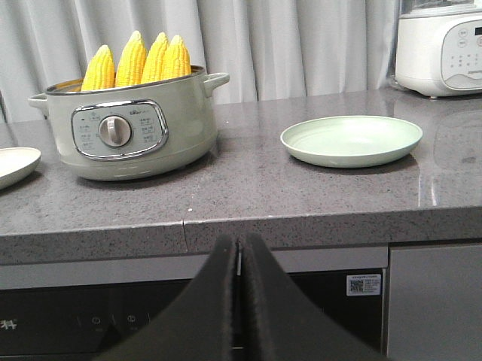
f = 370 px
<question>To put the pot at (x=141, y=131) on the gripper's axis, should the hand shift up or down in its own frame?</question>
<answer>Down.</answer>
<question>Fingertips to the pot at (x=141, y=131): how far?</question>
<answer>40.3 cm.</answer>
